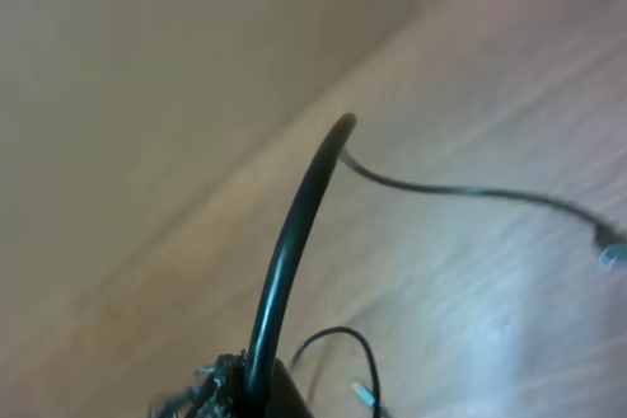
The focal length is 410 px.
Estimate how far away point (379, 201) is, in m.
0.46
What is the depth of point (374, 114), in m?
0.49
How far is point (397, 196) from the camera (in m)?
0.45
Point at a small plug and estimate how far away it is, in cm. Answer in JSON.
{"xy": [623, 254], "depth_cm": 33.2}
